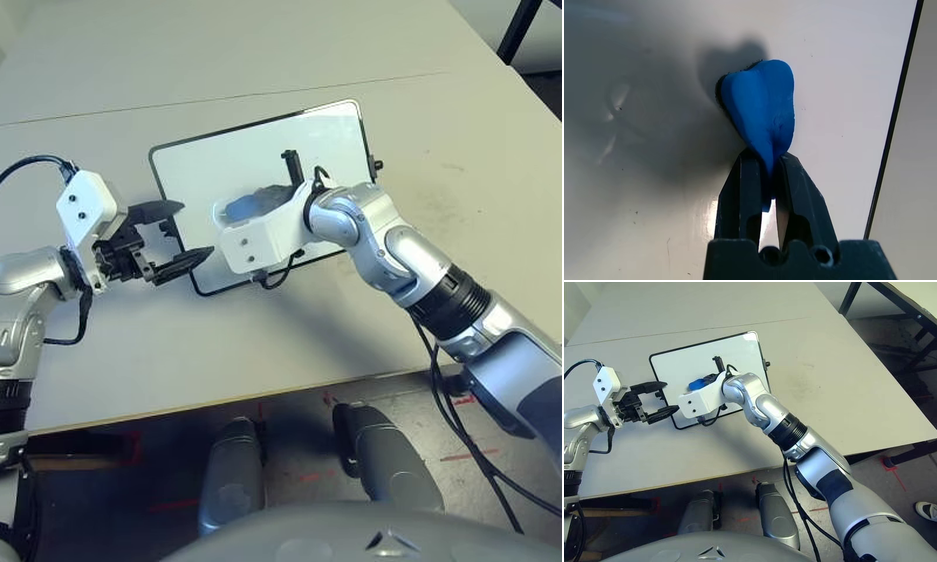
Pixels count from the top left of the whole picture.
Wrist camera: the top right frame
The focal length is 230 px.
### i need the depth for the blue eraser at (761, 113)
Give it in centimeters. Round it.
11 centimeters

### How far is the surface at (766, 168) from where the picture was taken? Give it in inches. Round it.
4 inches

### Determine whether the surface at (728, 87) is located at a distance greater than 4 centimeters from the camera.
yes

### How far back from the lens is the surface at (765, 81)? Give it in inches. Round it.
4 inches

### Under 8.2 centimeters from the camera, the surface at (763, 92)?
no

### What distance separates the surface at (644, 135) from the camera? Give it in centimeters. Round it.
11 centimeters

